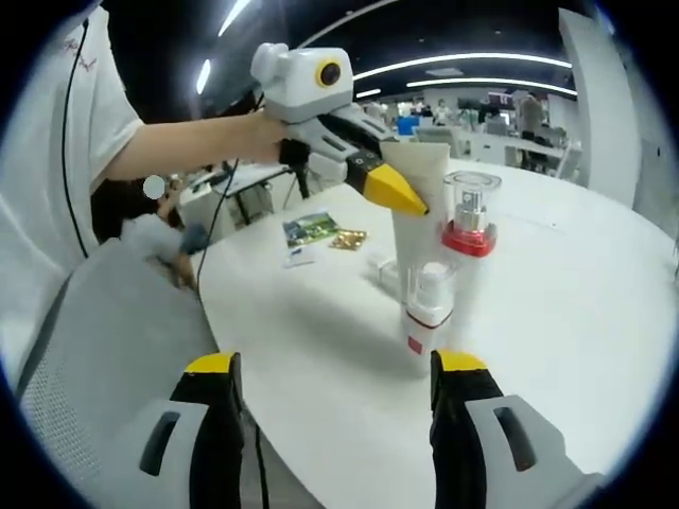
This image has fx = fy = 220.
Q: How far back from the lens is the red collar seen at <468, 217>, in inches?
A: Roughly 5.1 inches from the viewpoint.
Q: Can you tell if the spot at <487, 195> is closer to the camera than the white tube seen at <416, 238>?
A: yes
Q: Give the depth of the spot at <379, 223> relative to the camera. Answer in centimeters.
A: I'd say 47.6 centimeters.
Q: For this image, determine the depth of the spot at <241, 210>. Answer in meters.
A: The spot at <241, 210> sits about 1.748 meters away.
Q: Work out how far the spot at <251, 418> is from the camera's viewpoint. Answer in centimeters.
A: 17.2 centimeters.
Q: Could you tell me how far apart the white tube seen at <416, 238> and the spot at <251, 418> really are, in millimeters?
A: ~234 millimeters
